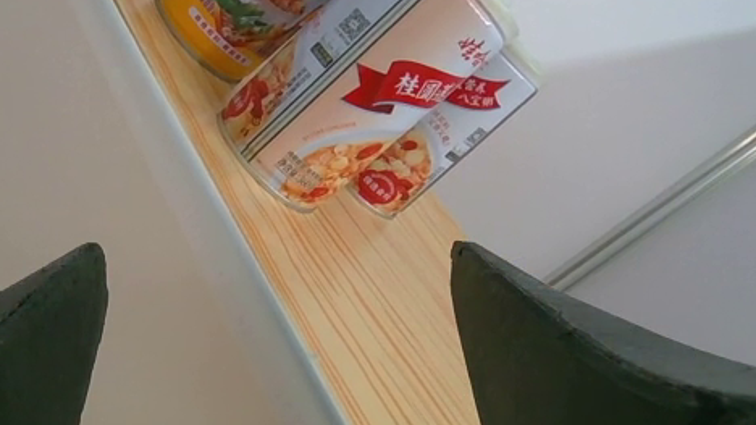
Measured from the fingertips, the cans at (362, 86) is 121 millimeters away.
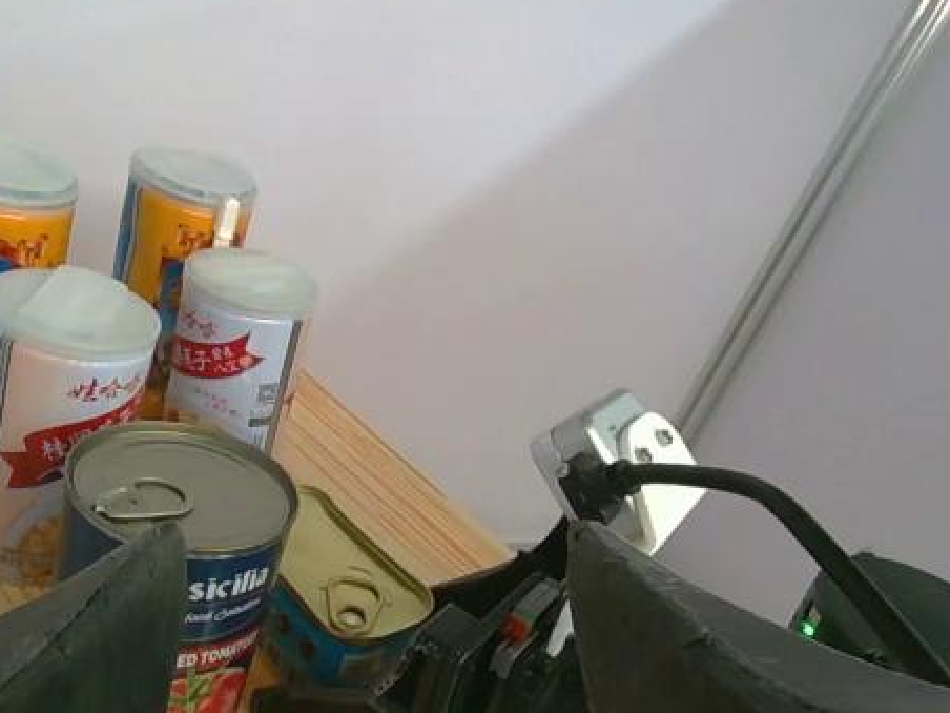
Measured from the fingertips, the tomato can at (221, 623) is 120 millimeters away.
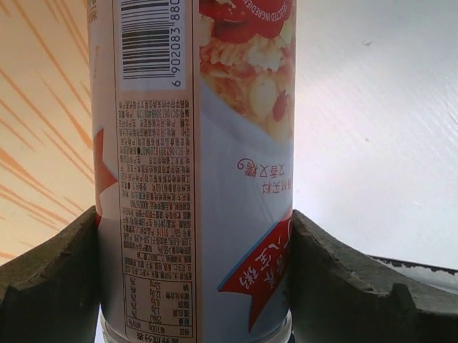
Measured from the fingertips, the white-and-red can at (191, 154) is 59 millimeters away.
